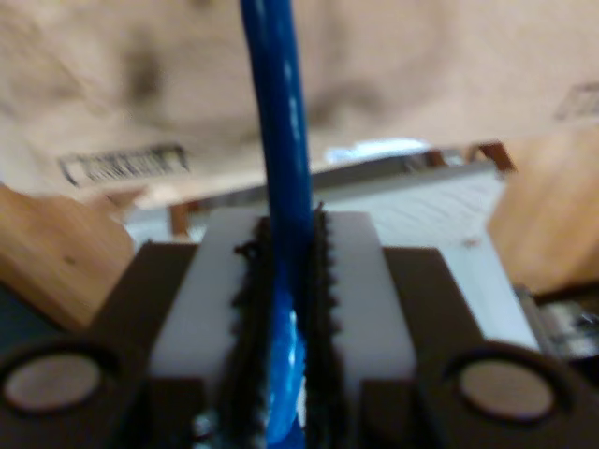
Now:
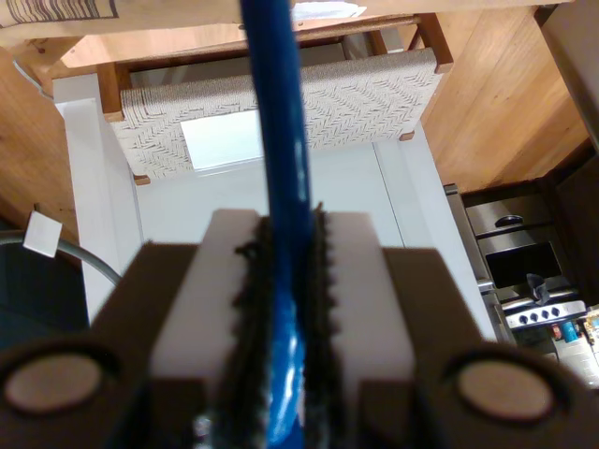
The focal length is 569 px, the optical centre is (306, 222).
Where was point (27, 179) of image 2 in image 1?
[98, 299]
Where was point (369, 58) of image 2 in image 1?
[427, 170]
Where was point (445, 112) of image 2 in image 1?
[508, 214]
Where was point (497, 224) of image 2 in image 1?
[576, 327]
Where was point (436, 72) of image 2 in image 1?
[496, 179]
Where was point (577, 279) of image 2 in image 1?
out of view
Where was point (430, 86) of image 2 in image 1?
[490, 193]
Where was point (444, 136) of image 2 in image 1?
[508, 237]
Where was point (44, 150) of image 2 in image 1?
[115, 270]
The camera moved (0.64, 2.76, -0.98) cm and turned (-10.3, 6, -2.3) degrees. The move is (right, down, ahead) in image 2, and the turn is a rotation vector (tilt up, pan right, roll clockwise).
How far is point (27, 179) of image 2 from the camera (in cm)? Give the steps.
Match in image 1: (98, 299)
Lens distortion: small
Without the rotation = (98, 299) rotated by (10.3, -6, 2.3) degrees = (28, 187)
Parallax in y = 187 − 179 = 8 px, too small to triangulate
Estimated depth ≈ 217.7 cm
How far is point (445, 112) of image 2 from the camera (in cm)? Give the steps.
Match in image 1: (508, 214)
Lens distortion: small
Without the rotation = (508, 214) rotated by (10.3, -6, 2.3) degrees = (448, 119)
Parallax in y = 119 − 112 = 7 px, too small to triangulate
Estimated depth ≈ 251.7 cm
